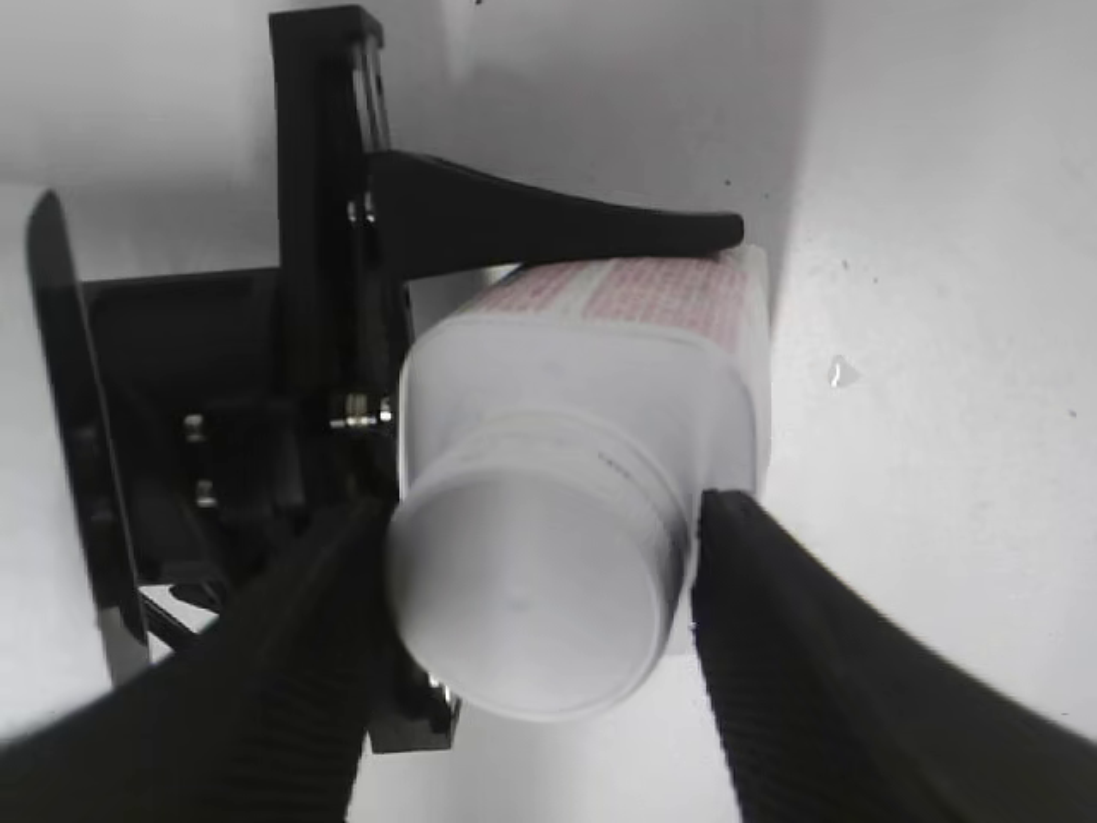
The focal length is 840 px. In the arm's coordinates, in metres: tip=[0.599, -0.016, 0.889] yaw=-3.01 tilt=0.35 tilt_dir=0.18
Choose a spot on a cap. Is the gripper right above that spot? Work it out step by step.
Cap: pixel (533, 592)
Spot straight below the gripper: (544, 556)
Offset right in the image ≈ 0.004 m
Offset up in the image ≈ 0.007 m, ignoring height (the point only appears below the landing spot because of the viewpoint)
Image right, in the arm's axes = (cos(yaw), sin(yaw)) = (cos(-3.01), sin(-3.01)) = (-0.991, -0.131)
Image up, in the arm's axes = (-sin(yaw), cos(yaw)) = (0.131, -0.991)
Move = offset right * image right + offset up * image up = 0.004 * (-0.991, -0.131) + 0.007 * (0.131, -0.991) = (-0.003, -0.007) m
New position = tip + move = (0.599, -0.016) + (-0.003, -0.007) = (0.596, -0.023) m
Distance to move = sqrt((-0.003)^2 + (-0.007)^2) = 0.008 m
Lined up (within 0.02 m)? 0.008 < 0.02, so yes
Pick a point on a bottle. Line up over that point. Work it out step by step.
Bottle: pixel (600, 367)
Spot straight below the gripper: (544, 556)
Offset right in the image ≈ 0.003 m
Offset up in the image ≈ 0.025 m
Image right, in the arm's axes = (cos(yaw), sin(yaw)) = (cos(-3.01), sin(-3.01)) = (-0.991, -0.131)
Image up, in the arm's axes = (-sin(yaw), cos(yaw)) = (0.131, -0.991)
Move = offset right * image right + offset up * image up = 0.003 * (-0.991, -0.131) + 0.025 * (0.131, -0.991) = (0.000, -0.025) m
New position = tip + move = (0.599, -0.016) + (0.000, -0.025) = (0.599, -0.041) m
Distance to move = sqrt(0.000^2 + (-0.025)^2) = 0.025 m
Already lined up (within 0.02 m)? 0.025 >= 0.02, so no
